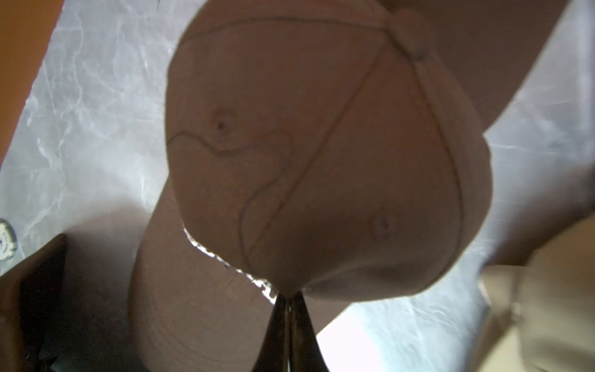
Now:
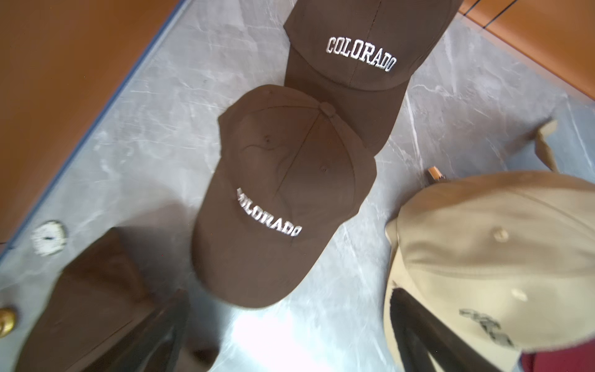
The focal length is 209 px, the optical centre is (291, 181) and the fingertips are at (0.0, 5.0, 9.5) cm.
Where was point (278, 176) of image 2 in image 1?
[245, 232]
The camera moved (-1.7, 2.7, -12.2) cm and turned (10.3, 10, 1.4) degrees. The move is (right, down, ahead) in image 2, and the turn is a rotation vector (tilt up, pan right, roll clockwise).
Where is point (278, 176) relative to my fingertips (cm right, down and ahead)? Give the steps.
In image 1: (245, 232)
Lens distortion: small
With the camera's turn undone = (245, 232) rotated by (-10.3, -10, -1.4) degrees = (202, 280)
Shift in y = 280 − 176 = 104 px
Pixels from centre = 280 − 181 = 99 px
Depth = (focal length × move down − pixels from centre × move ahead) ÷ shift = (209 × 2.7 − 99 × (-12.2)) ÷ 104 = (564.3 − (-1207.8)) ÷ 104 = 1772.1 ÷ 104 = 17.0 cm
Right of the camera = (x − centre x) × depth ÷ focal length = (278 − 291) × 17.0 ÷ 209 = -1.1 cm
Down from the camera = (y − centre y) × depth ÷ focal length = (176 − 181) × 17.0 ÷ 209 = -0.4 cm
Offset = (right, down, depth) − fingertips = (-1.1, -0.4, 17.0) − (0.0, 5.0, 9.5) = (-1.1, -5.4, 7.5) cm
Between the fingers? no
